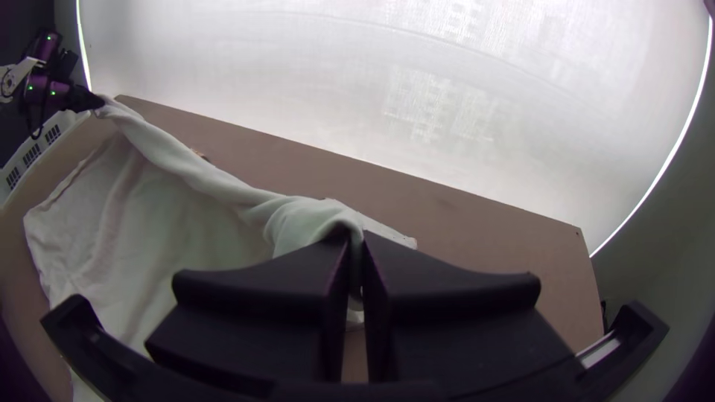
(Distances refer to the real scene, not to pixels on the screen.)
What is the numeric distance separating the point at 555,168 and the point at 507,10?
31.2 cm

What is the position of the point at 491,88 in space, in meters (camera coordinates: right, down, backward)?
(0.229, -0.140, -0.380)

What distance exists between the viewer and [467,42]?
1.159 ft

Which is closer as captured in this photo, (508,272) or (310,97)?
(508,272)

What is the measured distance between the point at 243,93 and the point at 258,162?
207 mm

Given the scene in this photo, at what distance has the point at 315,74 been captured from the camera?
438 millimetres

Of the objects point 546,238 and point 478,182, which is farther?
point 478,182

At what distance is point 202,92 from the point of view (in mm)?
494

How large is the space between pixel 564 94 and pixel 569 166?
0.486ft

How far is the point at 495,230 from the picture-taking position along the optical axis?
0.330 metres

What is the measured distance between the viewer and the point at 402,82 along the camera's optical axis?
1.368 feet

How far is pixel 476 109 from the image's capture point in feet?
1.332

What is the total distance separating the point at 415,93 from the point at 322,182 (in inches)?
8.69

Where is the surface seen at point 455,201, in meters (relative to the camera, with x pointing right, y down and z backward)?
(0.147, 0.046, -0.366)

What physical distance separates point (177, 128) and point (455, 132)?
52.3cm

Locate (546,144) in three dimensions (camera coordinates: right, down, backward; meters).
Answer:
(0.355, -0.050, -0.386)

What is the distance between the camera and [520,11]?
29.8cm

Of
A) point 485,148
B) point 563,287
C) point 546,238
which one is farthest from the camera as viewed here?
point 485,148

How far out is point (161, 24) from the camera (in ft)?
1.379

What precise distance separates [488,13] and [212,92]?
0.572m

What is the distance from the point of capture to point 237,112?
49.9cm

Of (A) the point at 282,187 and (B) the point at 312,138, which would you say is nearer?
(A) the point at 282,187

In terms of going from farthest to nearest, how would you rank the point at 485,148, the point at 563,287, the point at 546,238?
the point at 485,148, the point at 546,238, the point at 563,287
